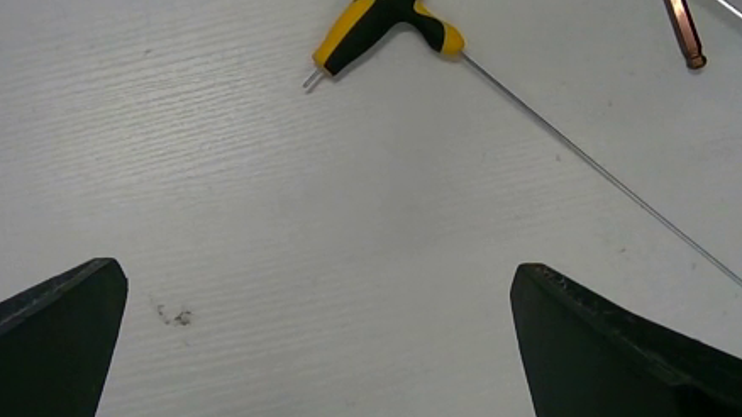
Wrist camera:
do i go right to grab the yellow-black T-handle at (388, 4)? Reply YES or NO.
YES

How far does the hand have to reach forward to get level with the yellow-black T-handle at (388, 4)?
Approx. 7.5 inches

